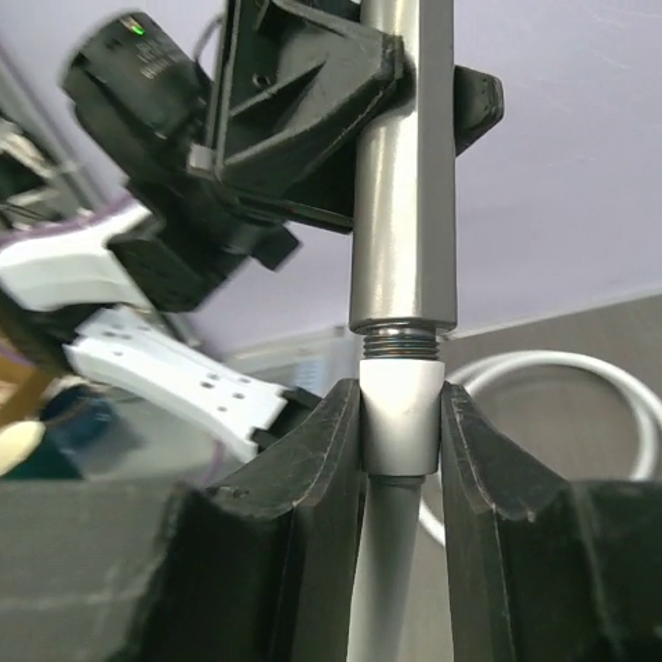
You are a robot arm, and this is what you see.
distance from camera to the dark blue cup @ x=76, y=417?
69.6 cm
